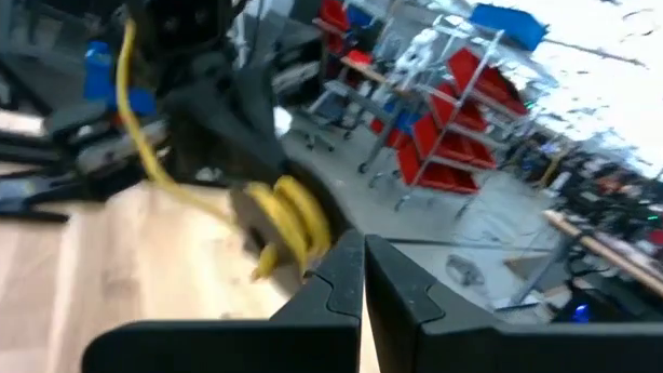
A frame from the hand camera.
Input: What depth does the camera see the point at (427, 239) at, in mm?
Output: Roughly 2985 millimetres.
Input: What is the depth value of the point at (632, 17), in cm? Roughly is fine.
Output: Estimated at 328 centimetres.
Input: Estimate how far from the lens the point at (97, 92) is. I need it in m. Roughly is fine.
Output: Maybe 1.75 metres.
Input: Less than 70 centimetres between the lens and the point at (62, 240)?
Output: yes
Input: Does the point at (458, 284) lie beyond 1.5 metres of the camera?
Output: yes
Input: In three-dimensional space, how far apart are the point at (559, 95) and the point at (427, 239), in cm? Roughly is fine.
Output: Estimated: 288 centimetres.
